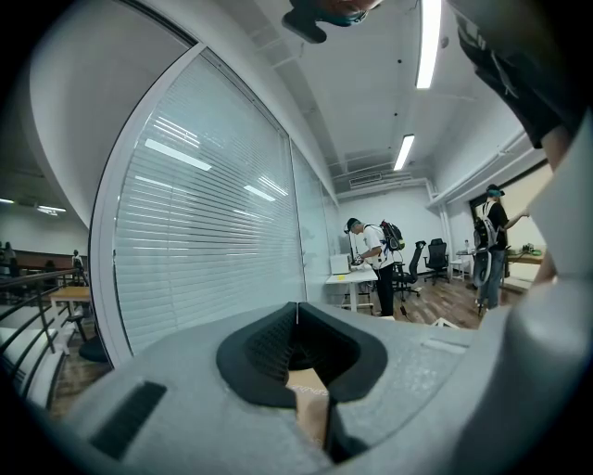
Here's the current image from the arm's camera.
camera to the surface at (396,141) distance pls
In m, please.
Estimated at 2.471 m.

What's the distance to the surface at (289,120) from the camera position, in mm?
1359 mm.

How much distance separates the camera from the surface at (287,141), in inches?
I'd estimate 49.3 in.

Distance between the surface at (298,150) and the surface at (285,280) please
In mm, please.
Close to 1432 mm.

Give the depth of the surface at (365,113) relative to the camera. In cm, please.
Approximately 185.8 cm.

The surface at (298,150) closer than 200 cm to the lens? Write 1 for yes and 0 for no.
1

